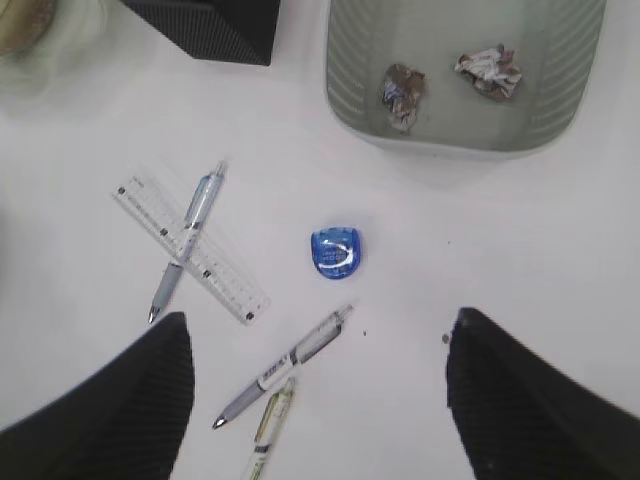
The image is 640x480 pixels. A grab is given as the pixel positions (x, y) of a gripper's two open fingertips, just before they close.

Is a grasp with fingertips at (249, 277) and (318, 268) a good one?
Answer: No

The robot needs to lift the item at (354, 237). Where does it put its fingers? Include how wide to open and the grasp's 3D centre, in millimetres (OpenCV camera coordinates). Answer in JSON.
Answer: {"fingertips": [[303, 258], [375, 248]], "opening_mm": 58, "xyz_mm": [13, 25, 384]}

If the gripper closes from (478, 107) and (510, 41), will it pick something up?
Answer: Yes

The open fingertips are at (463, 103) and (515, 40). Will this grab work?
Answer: Yes

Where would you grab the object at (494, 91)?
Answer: [[464, 101], [517, 46]]

